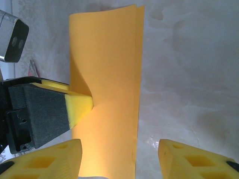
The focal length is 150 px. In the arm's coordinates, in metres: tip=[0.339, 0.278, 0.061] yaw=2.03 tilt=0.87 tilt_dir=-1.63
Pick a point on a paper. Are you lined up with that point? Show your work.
Paper: pixel (106, 74)
Where the gripper would land if it went straight down: (161, 128)
Gap right in the image ≈ -0.061 m
Gap up in the image ≈ 0.049 m
Image right, in the arm's axes = (cos(yaw), sin(yaw)) = (cos(2.03), sin(2.03)) = (-0.443, 0.896)
Image up, in the arm's axes = (-sin(yaw), cos(yaw)) = (-0.896, -0.443)
Move = gap right · image right + gap up · image up = -0.061 · (-0.443, 0.896) + 0.049 · (-0.896, -0.443) = (-0.017, -0.076) m
New position = tip + move = (0.339, 0.278) + (-0.017, -0.076) = (0.322, 0.202) m
Length of the move = √((-0.017)² + (-0.076)²) = 0.078 m
Lined up (within 0.02 m)? 0.078 ≥ 0.02, so no
